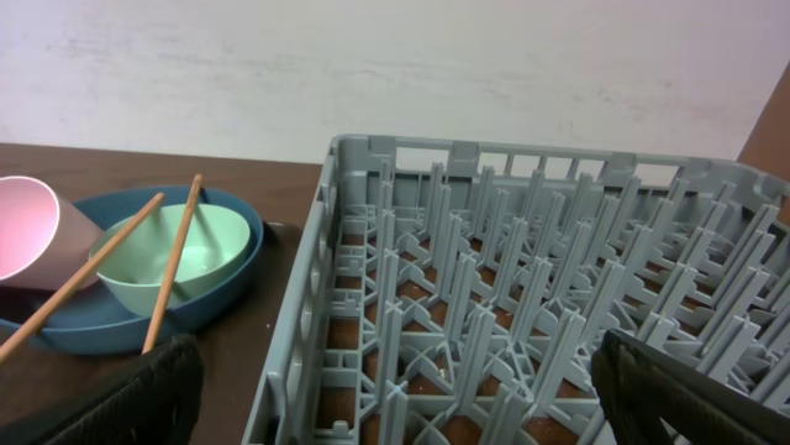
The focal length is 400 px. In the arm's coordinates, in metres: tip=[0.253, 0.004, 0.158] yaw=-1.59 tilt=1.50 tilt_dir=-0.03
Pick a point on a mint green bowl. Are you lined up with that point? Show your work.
Mint green bowl: at (130, 272)
Where the gripper would land, going straight down: below the picture
Gap right in the picture ≈ -0.216 m
Gap up in the picture ≈ 0.210 m
Picture right, in the arm's axes = (cos(yaw), sin(yaw)) = (cos(-1.59), sin(-1.59)) = (-0.019, -1.000)
Picture up, in the arm's axes = (-sin(yaw), cos(yaw)) = (1.000, -0.019)
Move = gap right · picture right + gap up · picture up = -0.216 · (-0.019, -1.000) + 0.210 · (1.000, -0.019) = (0.214, 0.212) m
New position = tip + move = (0.253, 0.004) + (0.214, 0.212) = (0.467, 0.216) m
Length of the move = √(0.214² + 0.212²) = 0.301 m
Lined up (within 0.02 m)? 0.301 ≥ 0.02, so no
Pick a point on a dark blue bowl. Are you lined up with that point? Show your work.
Dark blue bowl: at (116, 331)
Where the gripper would land, going straight down: below the picture
Gap right in the picture ≈ -0.170 m
Gap up in the picture ≈ 0.123 m
Picture right, in the arm's axes = (cos(yaw), sin(yaw)) = (cos(-1.59), sin(-1.59)) = (-0.019, -1.000)
Picture up, in the arm's axes = (-sin(yaw), cos(yaw)) = (1.000, -0.019)
Move = gap right · picture right + gap up · picture up = -0.170 · (-0.019, -1.000) + 0.123 · (1.000, -0.019) = (0.126, 0.168) m
New position = tip + move = (0.253, 0.004) + (0.126, 0.168) = (0.379, 0.172) m
Length of the move = √(0.126² + 0.168²) = 0.210 m
Lined up (within 0.02 m)? 0.210 ≥ 0.02, so no
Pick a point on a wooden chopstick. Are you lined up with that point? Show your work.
Wooden chopstick: at (26, 331)
Where the gripper would land, going straight down: below the picture
Gap right in the picture ≈ -0.206 m
Gap up in the picture ≈ 0.104 m
Picture right, in the arm's axes = (cos(yaw), sin(yaw)) = (cos(-1.59), sin(-1.59)) = (-0.019, -1.000)
Picture up, in the arm's axes = (-sin(yaw), cos(yaw)) = (1.000, -0.019)
Move = gap right · picture right + gap up · picture up = -0.206 · (-0.019, -1.000) + 0.104 · (1.000, -0.019) = (0.108, 0.204) m
New position = tip + move = (0.253, 0.004) + (0.108, 0.204) = (0.361, 0.208) m
Length of the move = √(0.108² + 0.204²) = 0.231 m
Lined up (within 0.02 m)? 0.231 ≥ 0.02, so no
